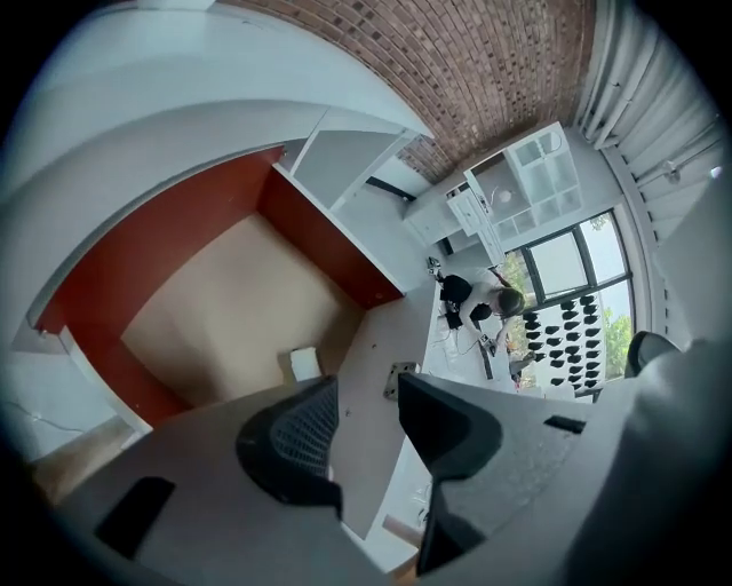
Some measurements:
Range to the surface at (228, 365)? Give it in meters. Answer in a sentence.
The z-distance from the camera to the surface at (228, 365) is 0.171 meters.
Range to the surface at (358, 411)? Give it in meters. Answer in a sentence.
The z-distance from the camera to the surface at (358, 411) is 0.174 meters.
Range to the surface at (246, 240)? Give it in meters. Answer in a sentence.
The z-distance from the camera to the surface at (246, 240) is 0.230 meters.
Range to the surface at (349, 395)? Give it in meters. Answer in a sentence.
The z-distance from the camera to the surface at (349, 395) is 0.206 meters.
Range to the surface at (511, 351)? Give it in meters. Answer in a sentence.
The z-distance from the camera to the surface at (511, 351) is 2.115 meters.
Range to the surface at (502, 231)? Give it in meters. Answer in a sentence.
The z-distance from the camera to the surface at (502, 231) is 1.733 meters.
